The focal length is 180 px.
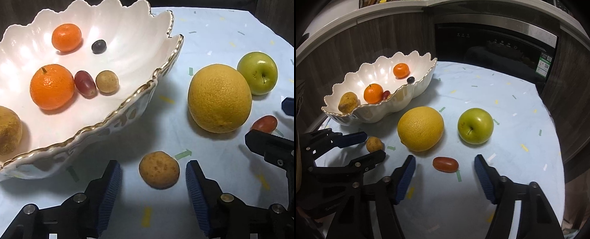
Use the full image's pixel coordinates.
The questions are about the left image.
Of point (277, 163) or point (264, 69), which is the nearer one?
point (277, 163)

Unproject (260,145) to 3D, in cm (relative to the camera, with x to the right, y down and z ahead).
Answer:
(8.1, 1.8, 10.7)

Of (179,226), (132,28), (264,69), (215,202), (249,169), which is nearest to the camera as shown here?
(215,202)

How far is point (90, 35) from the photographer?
0.240 meters

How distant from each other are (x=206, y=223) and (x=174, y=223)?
4.2 centimetres

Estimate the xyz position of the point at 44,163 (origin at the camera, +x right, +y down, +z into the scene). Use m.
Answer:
(-0.047, 0.020, 0.069)

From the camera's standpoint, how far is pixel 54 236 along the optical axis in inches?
3.75

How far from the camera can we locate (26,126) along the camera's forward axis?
14.9 cm

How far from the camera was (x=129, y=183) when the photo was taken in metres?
0.123

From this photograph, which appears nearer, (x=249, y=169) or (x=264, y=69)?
(x=249, y=169)

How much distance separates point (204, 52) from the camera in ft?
0.732

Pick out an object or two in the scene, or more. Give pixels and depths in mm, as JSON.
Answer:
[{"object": "small brown fruit", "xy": [158, 169], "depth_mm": 108}, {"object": "green apple", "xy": [257, 73], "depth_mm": 148}, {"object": "big yellow citrus", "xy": [219, 98], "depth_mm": 115}, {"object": "white scalloped bowl", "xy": [126, 44], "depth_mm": 212}]

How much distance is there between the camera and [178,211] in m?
0.108

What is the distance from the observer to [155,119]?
6.23 inches

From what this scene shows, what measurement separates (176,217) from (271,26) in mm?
550

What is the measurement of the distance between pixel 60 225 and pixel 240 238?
7.3cm

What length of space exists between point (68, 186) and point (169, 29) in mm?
161

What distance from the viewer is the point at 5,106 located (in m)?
0.171
